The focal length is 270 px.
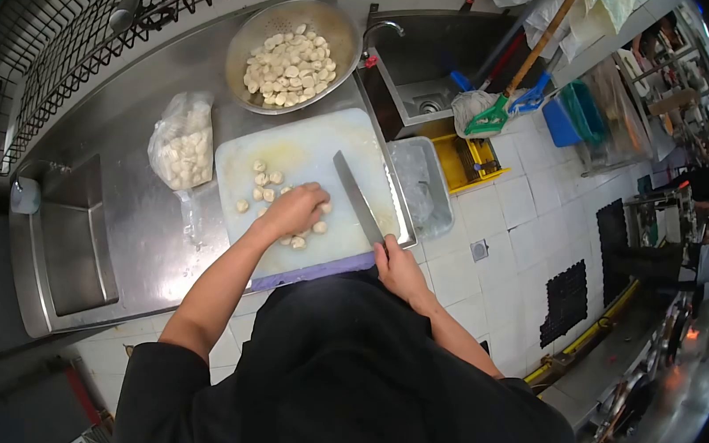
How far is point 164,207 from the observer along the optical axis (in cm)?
60.0

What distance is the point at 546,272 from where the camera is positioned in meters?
1.556

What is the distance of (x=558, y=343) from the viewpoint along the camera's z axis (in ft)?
4.854

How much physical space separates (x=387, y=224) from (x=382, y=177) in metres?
0.110

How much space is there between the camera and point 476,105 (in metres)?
0.812

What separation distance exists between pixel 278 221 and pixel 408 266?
0.252 meters

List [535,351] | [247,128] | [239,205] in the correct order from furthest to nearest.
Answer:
[535,351], [247,128], [239,205]

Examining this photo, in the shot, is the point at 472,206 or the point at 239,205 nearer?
the point at 239,205

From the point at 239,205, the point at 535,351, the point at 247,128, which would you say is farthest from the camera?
the point at 535,351

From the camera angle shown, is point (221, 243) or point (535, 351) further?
point (535, 351)

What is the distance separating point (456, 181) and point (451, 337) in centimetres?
116.1

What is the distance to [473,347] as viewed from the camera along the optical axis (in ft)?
1.325

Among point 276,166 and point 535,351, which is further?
point 535,351

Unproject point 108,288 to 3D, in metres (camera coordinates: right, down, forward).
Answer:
(-1.211, 0.336, 0.897)

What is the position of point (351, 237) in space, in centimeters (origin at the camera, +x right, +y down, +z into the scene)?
(-0.6, 3.4, 58.9)

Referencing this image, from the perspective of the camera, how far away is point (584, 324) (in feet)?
4.949

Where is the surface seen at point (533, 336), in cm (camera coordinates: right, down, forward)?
(128.9, 80.9, 150.3)

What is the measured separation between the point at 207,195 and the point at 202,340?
408 mm

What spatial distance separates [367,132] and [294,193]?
0.240 meters

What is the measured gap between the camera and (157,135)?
1.652 ft

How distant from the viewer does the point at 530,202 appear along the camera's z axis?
5.176ft

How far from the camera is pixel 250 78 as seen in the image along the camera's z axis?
1.837 ft

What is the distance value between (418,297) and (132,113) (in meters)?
0.970
